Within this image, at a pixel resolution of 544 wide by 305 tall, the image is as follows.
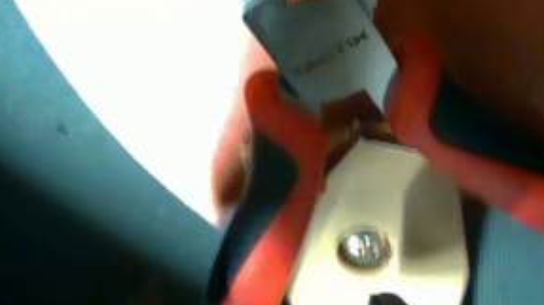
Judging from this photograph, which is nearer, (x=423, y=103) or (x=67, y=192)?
(x=423, y=103)

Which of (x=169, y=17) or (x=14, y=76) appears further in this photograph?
(x=14, y=76)

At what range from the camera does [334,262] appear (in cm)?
10.7

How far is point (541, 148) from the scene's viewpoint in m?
0.104

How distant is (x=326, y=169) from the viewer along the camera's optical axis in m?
0.095

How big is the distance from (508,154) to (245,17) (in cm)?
4.6

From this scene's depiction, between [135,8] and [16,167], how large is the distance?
5.2cm

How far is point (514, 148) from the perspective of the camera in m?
0.098

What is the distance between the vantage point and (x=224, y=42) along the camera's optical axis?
95mm

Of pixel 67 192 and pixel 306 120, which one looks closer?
pixel 306 120

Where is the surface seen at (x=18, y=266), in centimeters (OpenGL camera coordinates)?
(-5.7, -2.5, -13.8)

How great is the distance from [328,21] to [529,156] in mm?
40

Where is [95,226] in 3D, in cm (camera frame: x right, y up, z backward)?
(-3.8, -1.6, -13.2)

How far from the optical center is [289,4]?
8.9cm

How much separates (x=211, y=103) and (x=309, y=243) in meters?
0.029

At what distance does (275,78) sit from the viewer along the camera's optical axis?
9.5 cm

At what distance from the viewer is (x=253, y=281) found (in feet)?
0.314

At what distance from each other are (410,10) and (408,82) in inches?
0.42

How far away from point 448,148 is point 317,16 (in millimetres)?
28

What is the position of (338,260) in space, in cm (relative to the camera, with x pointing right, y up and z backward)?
(1.1, -1.8, -10.7)

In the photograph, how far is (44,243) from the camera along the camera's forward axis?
0.443 ft
